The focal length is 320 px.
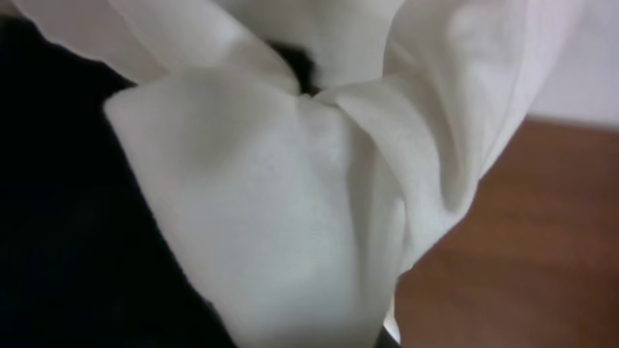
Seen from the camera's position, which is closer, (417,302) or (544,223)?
(417,302)

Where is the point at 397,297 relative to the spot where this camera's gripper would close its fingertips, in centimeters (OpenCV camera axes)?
(7.4, 7.0, 17.0)

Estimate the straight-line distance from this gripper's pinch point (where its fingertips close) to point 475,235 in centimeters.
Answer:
24.3

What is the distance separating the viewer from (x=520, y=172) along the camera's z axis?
308mm

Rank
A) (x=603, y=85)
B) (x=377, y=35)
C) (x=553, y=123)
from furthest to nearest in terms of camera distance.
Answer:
(x=553, y=123) > (x=603, y=85) > (x=377, y=35)

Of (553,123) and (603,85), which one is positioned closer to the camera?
(603,85)

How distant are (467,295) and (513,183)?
0.120 m

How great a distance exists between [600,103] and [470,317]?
24.2cm

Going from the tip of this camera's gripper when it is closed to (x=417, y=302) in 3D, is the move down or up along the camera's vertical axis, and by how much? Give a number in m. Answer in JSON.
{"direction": "down", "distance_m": 0.074}

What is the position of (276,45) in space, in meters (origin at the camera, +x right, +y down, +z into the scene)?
(-0.031, -0.116, 0.281)

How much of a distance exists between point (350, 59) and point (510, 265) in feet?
0.768

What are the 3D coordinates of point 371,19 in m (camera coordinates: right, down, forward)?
(0.048, -0.121, 0.244)

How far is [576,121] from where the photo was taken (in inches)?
13.00

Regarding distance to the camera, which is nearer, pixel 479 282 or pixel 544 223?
pixel 479 282

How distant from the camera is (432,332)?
0.256 meters

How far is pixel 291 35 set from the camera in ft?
0.880

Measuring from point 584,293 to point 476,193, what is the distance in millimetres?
121

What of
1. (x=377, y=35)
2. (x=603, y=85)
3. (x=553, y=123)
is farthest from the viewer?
(x=553, y=123)

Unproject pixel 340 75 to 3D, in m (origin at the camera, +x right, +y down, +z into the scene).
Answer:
(0.030, -0.098, 0.311)

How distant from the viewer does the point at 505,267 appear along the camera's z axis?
0.906 ft

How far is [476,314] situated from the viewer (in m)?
0.262

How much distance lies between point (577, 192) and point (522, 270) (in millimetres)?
102

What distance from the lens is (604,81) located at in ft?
0.897

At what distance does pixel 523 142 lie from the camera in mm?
319

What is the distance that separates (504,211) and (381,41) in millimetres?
194

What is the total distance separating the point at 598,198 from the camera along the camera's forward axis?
30.2 cm
